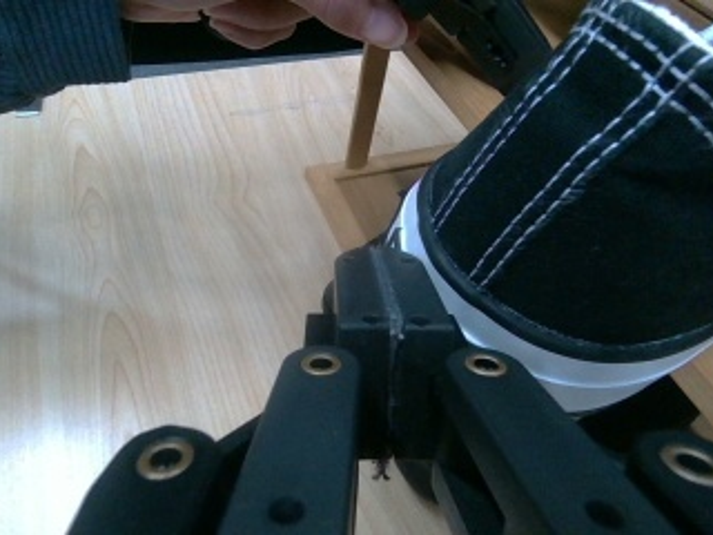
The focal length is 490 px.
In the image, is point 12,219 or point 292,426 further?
point 12,219

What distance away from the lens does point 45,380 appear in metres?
0.293

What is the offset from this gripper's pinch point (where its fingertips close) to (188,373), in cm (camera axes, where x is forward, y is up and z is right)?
(19.9, -6.3, -11.2)

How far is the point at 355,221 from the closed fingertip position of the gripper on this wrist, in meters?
0.289

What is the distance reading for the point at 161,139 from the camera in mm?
438

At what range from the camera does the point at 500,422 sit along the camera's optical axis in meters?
0.062

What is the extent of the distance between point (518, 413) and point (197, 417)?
27.1 centimetres

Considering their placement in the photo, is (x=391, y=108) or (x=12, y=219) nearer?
(x=12, y=219)

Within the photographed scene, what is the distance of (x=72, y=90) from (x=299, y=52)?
10.25 inches

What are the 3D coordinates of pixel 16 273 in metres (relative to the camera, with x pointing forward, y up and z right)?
(0.334, -0.004, -0.246)

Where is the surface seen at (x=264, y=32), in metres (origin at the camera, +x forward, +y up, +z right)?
(0.207, 0.102, -0.040)

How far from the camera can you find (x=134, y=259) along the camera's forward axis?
1.169 ft

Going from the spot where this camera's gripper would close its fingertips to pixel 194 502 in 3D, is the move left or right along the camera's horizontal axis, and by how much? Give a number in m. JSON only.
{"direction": "left", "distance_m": 0.019}

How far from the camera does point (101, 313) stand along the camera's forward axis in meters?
0.326

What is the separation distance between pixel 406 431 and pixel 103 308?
1.013ft

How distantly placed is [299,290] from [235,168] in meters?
0.143

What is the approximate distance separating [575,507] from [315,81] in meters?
0.535

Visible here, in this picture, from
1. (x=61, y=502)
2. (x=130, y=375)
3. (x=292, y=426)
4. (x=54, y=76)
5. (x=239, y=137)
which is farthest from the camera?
(x=239, y=137)

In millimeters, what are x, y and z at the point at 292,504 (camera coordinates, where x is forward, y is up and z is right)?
(50, -25, -7)

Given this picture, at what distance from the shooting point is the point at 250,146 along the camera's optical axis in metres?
0.451

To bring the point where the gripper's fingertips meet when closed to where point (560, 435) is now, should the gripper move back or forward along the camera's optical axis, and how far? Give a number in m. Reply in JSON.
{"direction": "back", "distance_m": 0.053}

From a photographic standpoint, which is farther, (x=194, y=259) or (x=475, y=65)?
(x=194, y=259)

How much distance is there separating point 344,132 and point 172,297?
0.243m

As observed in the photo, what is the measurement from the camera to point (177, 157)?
0.427 meters

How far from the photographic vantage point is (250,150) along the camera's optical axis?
44.7 cm

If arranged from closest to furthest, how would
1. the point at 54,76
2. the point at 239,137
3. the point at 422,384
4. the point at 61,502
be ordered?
the point at 422,384 < the point at 54,76 < the point at 61,502 < the point at 239,137

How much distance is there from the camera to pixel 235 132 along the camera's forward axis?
459 mm
